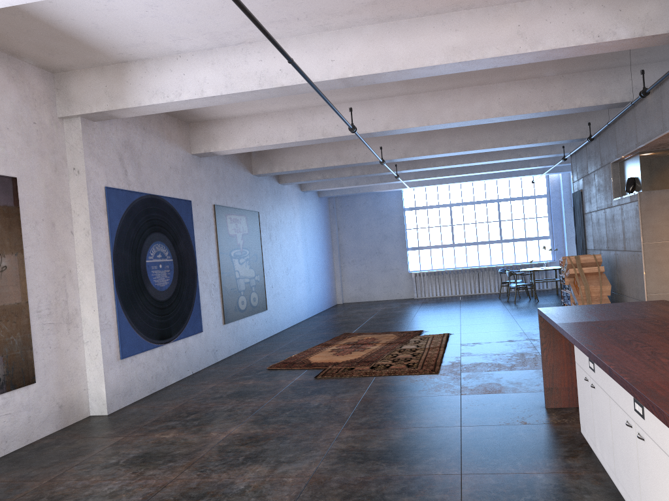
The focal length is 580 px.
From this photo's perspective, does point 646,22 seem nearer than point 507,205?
Yes

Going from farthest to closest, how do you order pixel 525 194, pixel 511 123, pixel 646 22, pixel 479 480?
pixel 525 194, pixel 511 123, pixel 646 22, pixel 479 480

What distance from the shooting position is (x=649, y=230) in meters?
7.83

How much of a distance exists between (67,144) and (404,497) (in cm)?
552

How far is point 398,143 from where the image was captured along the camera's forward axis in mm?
11656

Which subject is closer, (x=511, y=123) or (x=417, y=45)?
(x=417, y=45)

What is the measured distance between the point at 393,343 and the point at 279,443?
4942 millimetres

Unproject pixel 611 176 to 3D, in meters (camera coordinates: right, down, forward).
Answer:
(3.96, -1.36, 9.06)

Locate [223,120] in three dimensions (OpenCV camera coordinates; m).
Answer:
(-2.19, -2.30, 9.30)

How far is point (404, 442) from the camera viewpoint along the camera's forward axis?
16.1 feet

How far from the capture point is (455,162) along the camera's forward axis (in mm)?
13269

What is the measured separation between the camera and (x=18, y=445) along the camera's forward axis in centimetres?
566

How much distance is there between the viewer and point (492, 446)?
15.2 feet

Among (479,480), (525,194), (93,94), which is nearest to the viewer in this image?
(479,480)

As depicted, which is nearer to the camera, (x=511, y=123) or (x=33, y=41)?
(x=33, y=41)

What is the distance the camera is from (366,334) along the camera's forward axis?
11256 millimetres

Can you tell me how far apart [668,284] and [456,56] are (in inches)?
175

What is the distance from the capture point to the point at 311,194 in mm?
17009

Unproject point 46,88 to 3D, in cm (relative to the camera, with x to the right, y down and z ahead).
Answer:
(-350, -195, 646)

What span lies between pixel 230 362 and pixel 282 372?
64.3 inches

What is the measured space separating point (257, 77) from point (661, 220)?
18.3ft

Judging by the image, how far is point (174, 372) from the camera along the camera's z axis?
8.31m

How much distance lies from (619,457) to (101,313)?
5690mm
